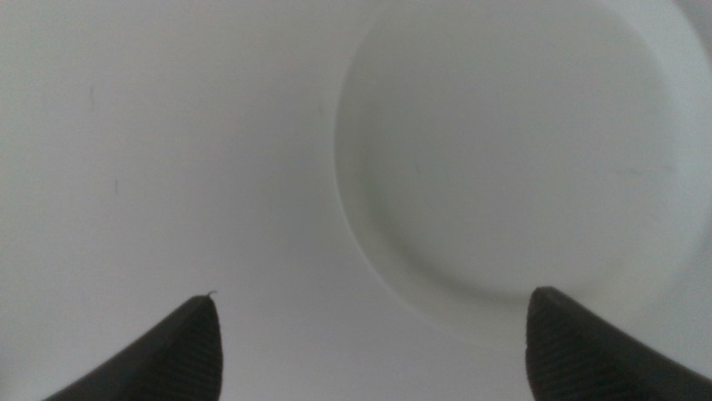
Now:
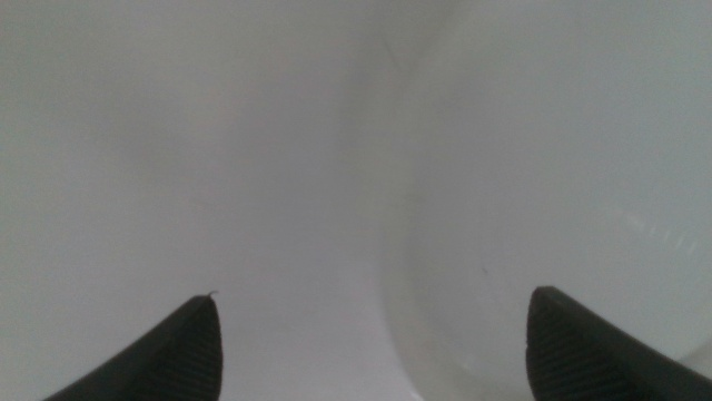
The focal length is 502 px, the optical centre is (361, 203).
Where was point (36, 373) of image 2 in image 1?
[577, 43]
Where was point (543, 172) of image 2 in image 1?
out of view
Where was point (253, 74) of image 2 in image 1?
out of view
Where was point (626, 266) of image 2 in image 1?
out of view
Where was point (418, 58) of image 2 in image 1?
out of view
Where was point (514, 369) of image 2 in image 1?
out of view
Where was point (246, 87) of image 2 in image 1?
out of view
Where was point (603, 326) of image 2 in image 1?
on the gripper
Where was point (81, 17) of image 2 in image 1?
out of view
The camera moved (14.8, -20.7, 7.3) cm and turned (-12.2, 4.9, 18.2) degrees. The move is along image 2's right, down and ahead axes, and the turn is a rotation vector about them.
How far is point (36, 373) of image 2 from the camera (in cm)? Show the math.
Same point in image 1: (577, 43)
Lens distortion: small
Corrected for the turn = (577, 43) rotated by (12.2, -4.9, -18.2) degrees = (467, -137)
Shift in y = -137 − 373 = -510 px
Pixels from centre = -137 − 203 = -340 px
Depth = (focal length × move down − pixels from centre × move ahead) ÷ shift = (502 × (-20.7) − (-340) × 7.3) ÷ (-510) = (-10391.4 − (-2482)) ÷ (-510) = -7909.4 ÷ (-510) = 15.5 cm
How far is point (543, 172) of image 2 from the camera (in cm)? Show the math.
Same point in image 1: out of view, so can't triangulate
Estimated depth ≈ 16.3 cm
